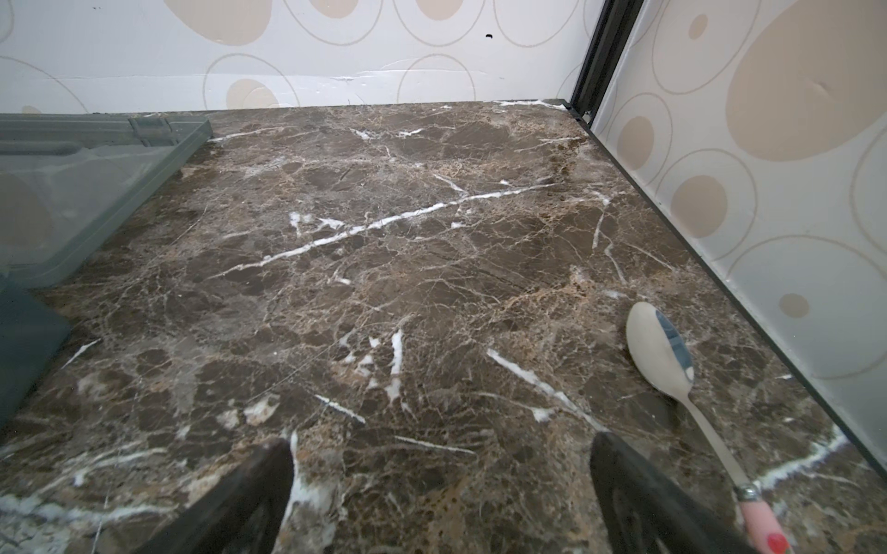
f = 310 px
Which way must you shift to be aligned with the pink-handled spoon at <662, 350>: left or right?
A. left
B. right
-> B
